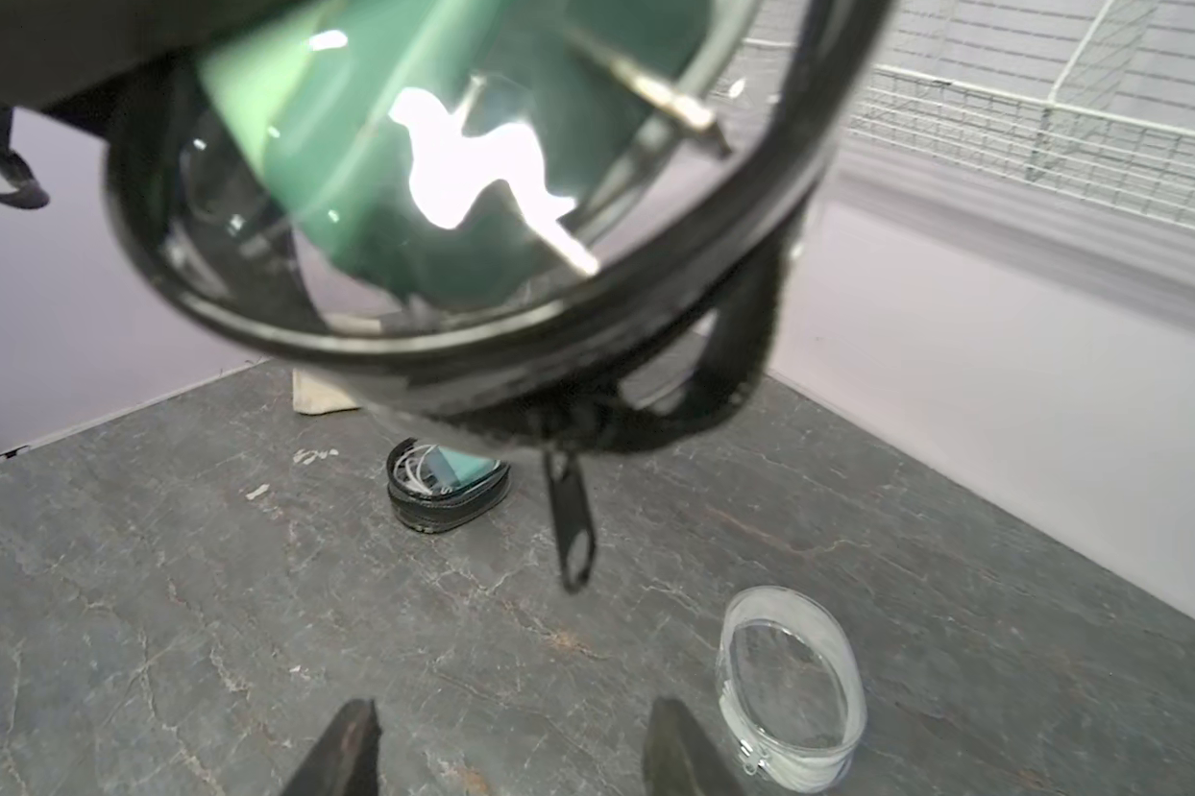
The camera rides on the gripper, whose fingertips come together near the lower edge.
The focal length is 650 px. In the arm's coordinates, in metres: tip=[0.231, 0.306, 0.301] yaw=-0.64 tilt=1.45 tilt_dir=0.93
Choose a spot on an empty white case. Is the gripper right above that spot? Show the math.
Empty white case: at (792, 686)
Spot straight below the gripper: below the picture
Gap right in the picture ≈ 0.183 m
Gap up in the picture ≈ 0.191 m
Picture right, in the arm's axes = (cos(yaw), sin(yaw)) = (cos(-0.64), sin(-0.64)) = (0.802, -0.597)
Picture up, in the arm's axes = (-sin(yaw), cos(yaw)) = (0.597, 0.802)
Move = gap right · picture right + gap up · picture up = 0.183 · (0.802, -0.597) + 0.191 · (0.597, 0.802) = (0.261, 0.044) m
Goal = tip + move = (0.231, 0.306) + (0.261, 0.044) = (0.492, 0.350) m
Distance to move = √(0.261² + 0.044²) = 0.265 m
Lined up (within 0.02 m)? 0.265 ≥ 0.02, so no
